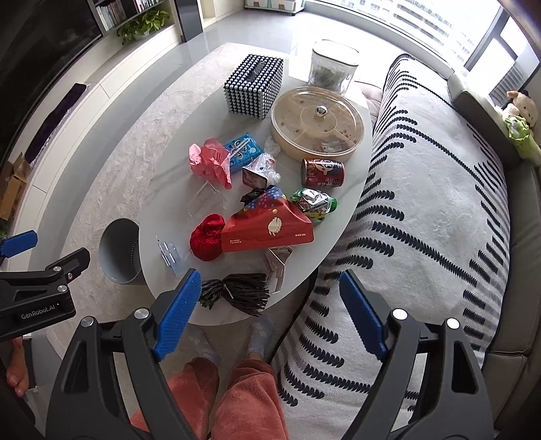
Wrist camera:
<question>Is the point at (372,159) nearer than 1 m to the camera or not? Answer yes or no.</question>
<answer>Yes</answer>
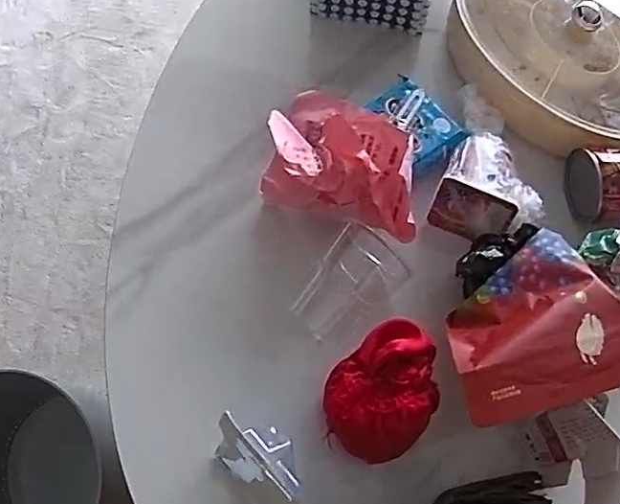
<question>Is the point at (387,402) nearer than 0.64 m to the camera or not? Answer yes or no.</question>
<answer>Yes</answer>
